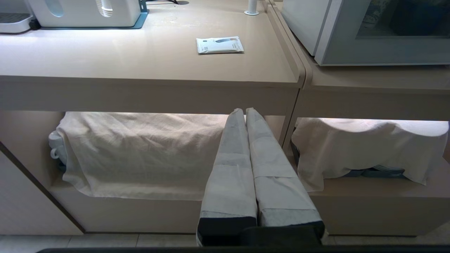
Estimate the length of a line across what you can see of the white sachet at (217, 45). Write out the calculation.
Physical size ≈ 12.5 cm
Endpoints: (197, 46), (241, 44)
Size in pixels = √((241 − 197)² + (46 − 44)²) = 44 px
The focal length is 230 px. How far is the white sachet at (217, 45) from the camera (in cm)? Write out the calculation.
Distance = focal length × physical size ÷ size in pixels = 230 × 12.5 ÷ 44 = 65.3 cm
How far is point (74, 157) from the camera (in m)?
0.857
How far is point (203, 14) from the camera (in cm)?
85.4
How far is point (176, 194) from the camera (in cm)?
87.4
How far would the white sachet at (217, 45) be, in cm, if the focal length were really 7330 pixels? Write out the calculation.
Distance = focal length × physical size ÷ size in pixels = 7330 × 12.5 ÷ 44 = 2082.4 cm
